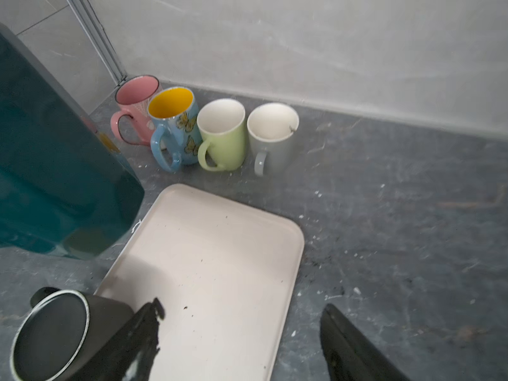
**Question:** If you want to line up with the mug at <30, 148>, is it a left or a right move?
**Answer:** Left.

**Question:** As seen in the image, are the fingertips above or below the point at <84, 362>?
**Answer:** Above.

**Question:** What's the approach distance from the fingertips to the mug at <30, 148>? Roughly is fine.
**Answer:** Roughly 0.04m.

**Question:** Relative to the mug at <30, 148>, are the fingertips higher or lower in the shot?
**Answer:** Lower.

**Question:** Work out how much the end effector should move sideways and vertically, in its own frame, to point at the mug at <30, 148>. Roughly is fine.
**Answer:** Left 0.10m and up 0.06m.

